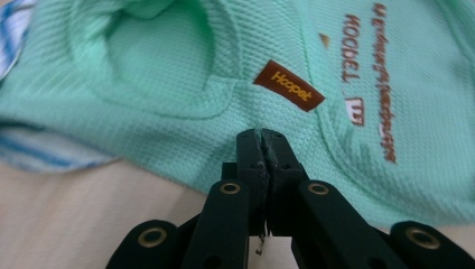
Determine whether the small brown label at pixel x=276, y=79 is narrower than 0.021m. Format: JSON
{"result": true}
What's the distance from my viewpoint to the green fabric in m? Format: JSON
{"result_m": 0.10}
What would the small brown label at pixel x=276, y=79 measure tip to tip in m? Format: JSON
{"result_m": 0.03}
